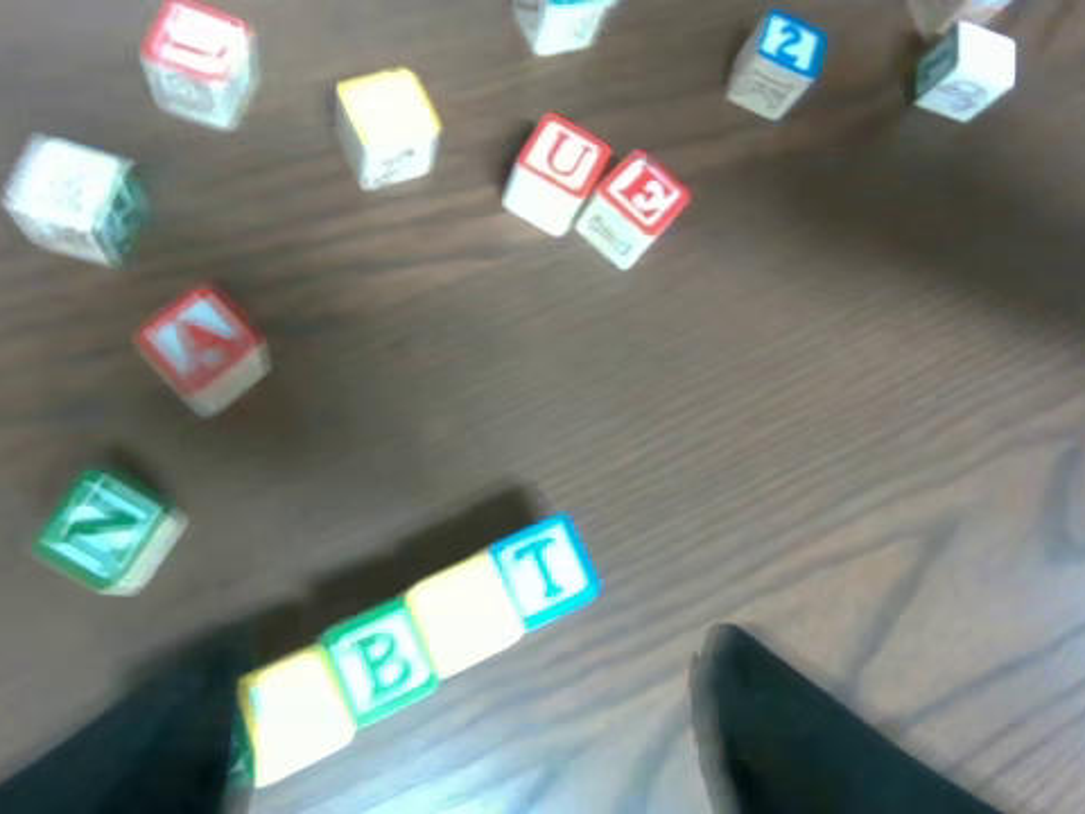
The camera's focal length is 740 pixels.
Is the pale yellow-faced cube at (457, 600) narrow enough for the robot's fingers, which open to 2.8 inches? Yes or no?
yes
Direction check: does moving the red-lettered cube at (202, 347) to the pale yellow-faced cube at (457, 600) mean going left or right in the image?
right
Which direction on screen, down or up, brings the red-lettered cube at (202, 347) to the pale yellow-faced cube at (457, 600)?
down
